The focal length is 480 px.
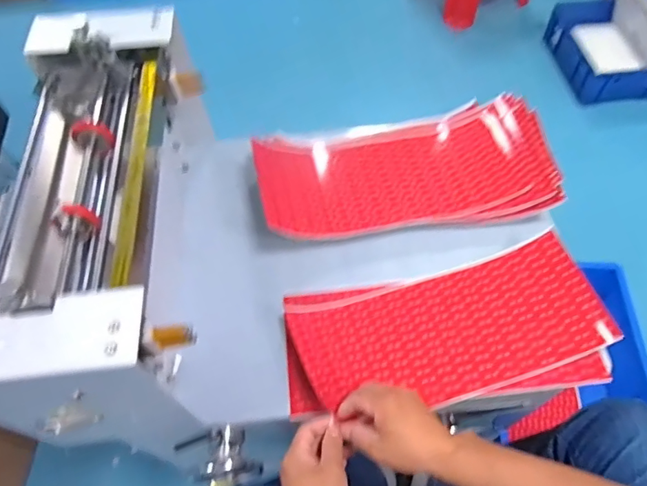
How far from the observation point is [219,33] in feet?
8.45

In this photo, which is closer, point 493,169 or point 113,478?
point 493,169

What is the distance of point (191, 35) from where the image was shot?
2.49 metres

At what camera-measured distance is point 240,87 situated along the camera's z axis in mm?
2732

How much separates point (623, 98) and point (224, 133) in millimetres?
1965

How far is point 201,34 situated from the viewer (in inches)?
99.21

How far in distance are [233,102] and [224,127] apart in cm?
14.7

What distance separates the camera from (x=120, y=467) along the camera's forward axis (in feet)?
3.62

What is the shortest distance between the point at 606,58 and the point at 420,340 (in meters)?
1.72

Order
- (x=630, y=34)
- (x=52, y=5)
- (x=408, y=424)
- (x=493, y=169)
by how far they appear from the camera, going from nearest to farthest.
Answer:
1. (x=408, y=424)
2. (x=493, y=169)
3. (x=630, y=34)
4. (x=52, y=5)

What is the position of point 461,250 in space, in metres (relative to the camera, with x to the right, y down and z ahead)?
(0.232, 0.013, 0.792)

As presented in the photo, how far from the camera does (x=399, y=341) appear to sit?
65.9cm

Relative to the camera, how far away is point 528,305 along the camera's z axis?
674mm

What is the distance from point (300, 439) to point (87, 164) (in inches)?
16.18

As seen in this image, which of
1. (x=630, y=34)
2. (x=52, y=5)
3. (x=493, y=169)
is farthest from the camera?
(x=52, y=5)

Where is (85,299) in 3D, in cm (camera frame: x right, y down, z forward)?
(-21.1, 5.1, 43.1)

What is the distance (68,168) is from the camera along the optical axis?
62.5 centimetres

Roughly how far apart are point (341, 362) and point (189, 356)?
20.8 centimetres

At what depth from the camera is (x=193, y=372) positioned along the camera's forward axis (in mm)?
646

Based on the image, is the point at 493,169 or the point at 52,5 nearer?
the point at 493,169

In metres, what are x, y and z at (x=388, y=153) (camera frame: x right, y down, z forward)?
(0.112, -0.151, 0.810)

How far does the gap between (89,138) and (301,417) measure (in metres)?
0.44

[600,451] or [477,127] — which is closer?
[600,451]
